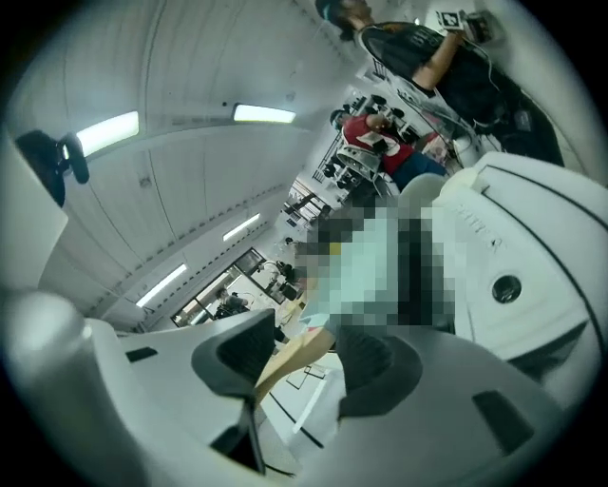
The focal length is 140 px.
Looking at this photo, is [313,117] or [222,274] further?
[222,274]

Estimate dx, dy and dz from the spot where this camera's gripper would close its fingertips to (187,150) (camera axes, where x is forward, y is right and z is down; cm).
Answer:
(116.4, -138.9, -114.9)

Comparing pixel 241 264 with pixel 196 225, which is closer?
pixel 196 225

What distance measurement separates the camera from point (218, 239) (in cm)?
318.5

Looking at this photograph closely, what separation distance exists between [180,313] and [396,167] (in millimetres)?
5390

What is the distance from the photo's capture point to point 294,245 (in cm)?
393.7

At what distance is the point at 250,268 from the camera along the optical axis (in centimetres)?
446.8

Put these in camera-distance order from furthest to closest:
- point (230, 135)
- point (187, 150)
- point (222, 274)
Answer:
point (222, 274), point (230, 135), point (187, 150)

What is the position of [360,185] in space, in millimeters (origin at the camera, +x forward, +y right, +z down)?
(1836, 781, -774)

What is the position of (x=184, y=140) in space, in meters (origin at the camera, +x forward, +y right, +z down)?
(1.144, -1.354, -1.156)

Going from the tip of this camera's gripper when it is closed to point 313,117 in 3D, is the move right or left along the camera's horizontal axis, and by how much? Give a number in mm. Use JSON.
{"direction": "right", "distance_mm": 215}

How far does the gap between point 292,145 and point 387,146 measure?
8.977 ft

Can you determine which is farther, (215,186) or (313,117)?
(313,117)

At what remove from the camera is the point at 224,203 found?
2.631 meters

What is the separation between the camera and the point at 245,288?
415.7cm

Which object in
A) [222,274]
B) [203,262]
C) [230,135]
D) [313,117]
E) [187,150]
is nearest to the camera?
[187,150]

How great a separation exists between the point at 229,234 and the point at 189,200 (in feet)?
4.229

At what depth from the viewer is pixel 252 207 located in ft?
11.161

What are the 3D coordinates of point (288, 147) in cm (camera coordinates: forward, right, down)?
(295.1, -35.8, -216.1)

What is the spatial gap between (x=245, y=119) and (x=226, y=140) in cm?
53.5

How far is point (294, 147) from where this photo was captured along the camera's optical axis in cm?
315.6

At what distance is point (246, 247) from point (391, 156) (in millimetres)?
4570

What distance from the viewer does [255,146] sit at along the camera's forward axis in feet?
7.079

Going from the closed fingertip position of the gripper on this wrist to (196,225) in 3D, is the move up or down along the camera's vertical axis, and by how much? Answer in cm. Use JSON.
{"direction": "up", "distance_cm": 35.5}

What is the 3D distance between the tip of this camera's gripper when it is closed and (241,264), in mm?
4804

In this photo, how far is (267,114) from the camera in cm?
145.7

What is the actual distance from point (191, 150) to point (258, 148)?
4.107 feet
